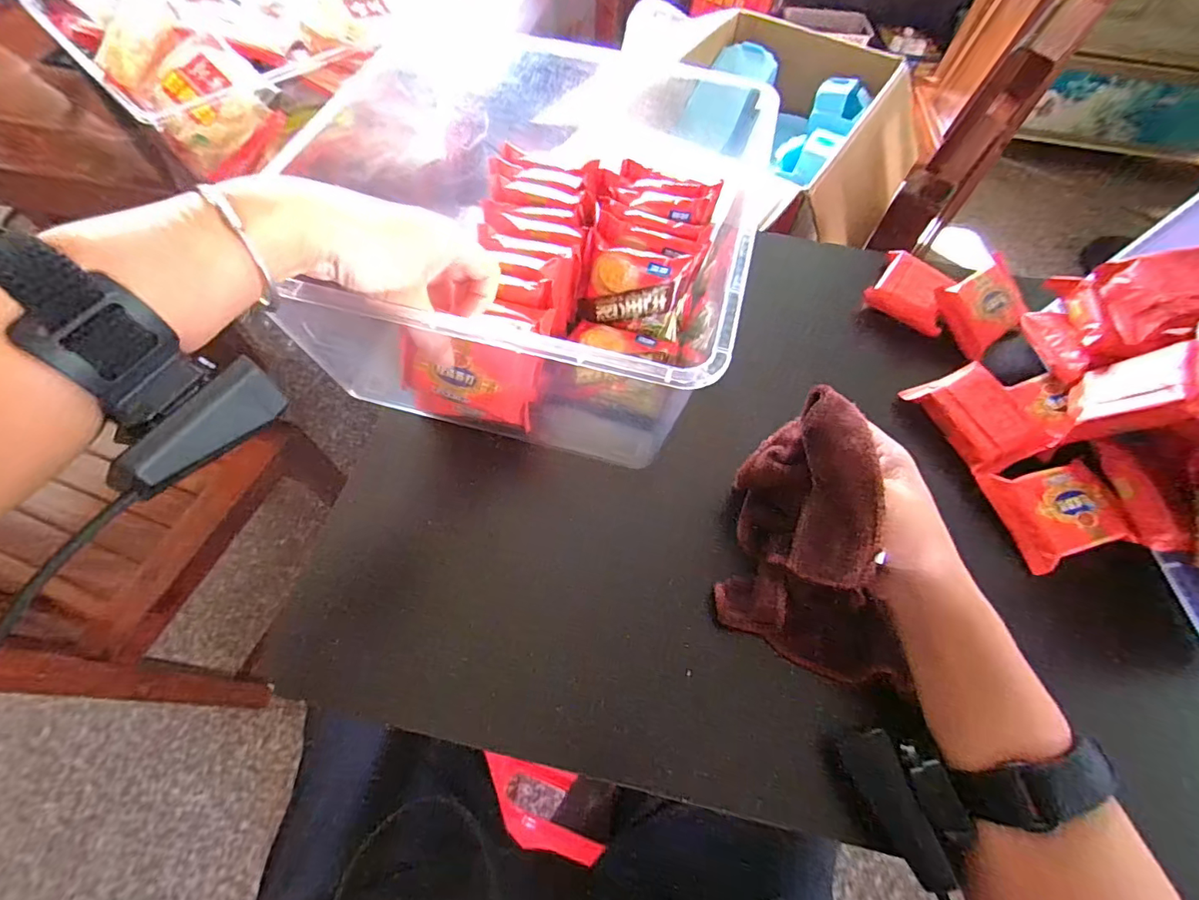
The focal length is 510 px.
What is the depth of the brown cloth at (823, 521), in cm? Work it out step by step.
Edge pixels: (815, 386), (856, 684)
Physical size ~ 18.2 cm
Apparent size = sqrt((856 - 815)**2 + (684 - 386)**2) = 301 px
Distance from the camera = focal length * physical size / apparent size = 510 * 18.2 / 301 = 30.8 cm
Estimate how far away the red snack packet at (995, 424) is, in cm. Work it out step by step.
Edge pixels: (899, 395), (1072, 425)
Physical size ~ 14.1 cm
Apparent size = sqrt((1072 - 899)**2 + (425 - 395)**2) = 176 px
Distance from the camera = focal length * physical size / apparent size = 510 * 14.1 / 176 = 40.9 cm
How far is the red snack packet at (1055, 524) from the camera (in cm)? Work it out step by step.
Edge pixels: (1006, 530), (1110, 491)
Physical size ~ 8.0 cm
Apparent size = sqrt((1110 - 1006)**2 + (530 - 491)**2) = 111 px
Distance from the camera = focal length * physical size / apparent size = 510 * 8.0 / 111 = 36.8 cm
